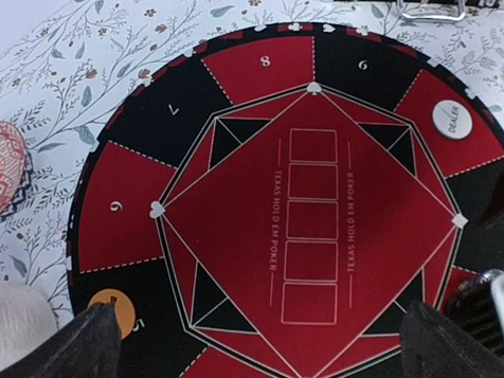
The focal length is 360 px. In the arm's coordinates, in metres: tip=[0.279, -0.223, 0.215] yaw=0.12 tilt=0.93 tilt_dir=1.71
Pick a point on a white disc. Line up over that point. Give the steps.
White disc: pixel (453, 121)
Where the gripper would land: (266, 320)
Offset right in the image: about 0.205 m
Offset up in the image: about 0.185 m
Image right, in the arm's axes = (cos(yaw), sin(yaw)) = (cos(0.12), sin(0.12)) = (0.993, 0.120)
Image up, in the arm's axes = (-sin(yaw), cos(yaw)) = (-0.120, 0.993)
Move = offset right * image right + offset up * image up = 0.205 * (0.993, 0.120) + 0.185 * (-0.120, 0.993) = (0.181, 0.208) m
Target = tip + move = (0.279, -0.223) + (0.181, 0.208) = (0.460, -0.015) m
Distance to move = sqrt(0.181^2 + 0.208^2) = 0.276 m
Lined up to begin with (within 0.02 m)? 0.276 >= 0.02, so no
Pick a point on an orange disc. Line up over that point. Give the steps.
Orange disc: pixel (126, 315)
Where the gripper would land: (266, 320)
Offset right in the image: about -0.122 m
Offset up in the image: about -0.001 m
Image right, in the arm's axes = (cos(yaw), sin(yaw)) = (cos(0.12), sin(0.12)) = (0.993, 0.120)
Image up, in the arm's axes = (-sin(yaw), cos(yaw)) = (-0.120, 0.993)
Move = offset right * image right + offset up * image up = -0.122 * (0.993, 0.120) + (-0.001) * (-0.120, 0.993) = (-0.121, -0.016) m
Target = tip + move = (0.279, -0.223) + (-0.121, -0.016) = (0.158, -0.239) m
Distance to move = sqrt((-0.121)^2 + (-0.016)^2) = 0.122 m
Lined up to begin with (within 0.02 m)? 0.122 >= 0.02, so no
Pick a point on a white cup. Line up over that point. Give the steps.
White cup: pixel (1, 309)
Where the gripper would land: (266, 320)
Offset right in the image: about -0.208 m
Offset up in the image: about -0.013 m (as if seen from straight overhead; perspective puts the point's pixel above the landing spot)
Image right, in the arm's axes = (cos(yaw), sin(yaw)) = (cos(0.12), sin(0.12)) = (0.993, 0.120)
Image up, in the arm's axes = (-sin(yaw), cos(yaw)) = (-0.120, 0.993)
Move = offset right * image right + offset up * image up = -0.208 * (0.993, 0.120) + (-0.013) * (-0.120, 0.993) = (-0.205, -0.038) m
Target = tip + move = (0.279, -0.223) + (-0.205, -0.038) = (0.074, -0.261) m
Distance to move = sqrt((-0.205)^2 + (-0.038)^2) = 0.208 m
Lined up to begin with (within 0.02 m)? 0.208 >= 0.02, so no
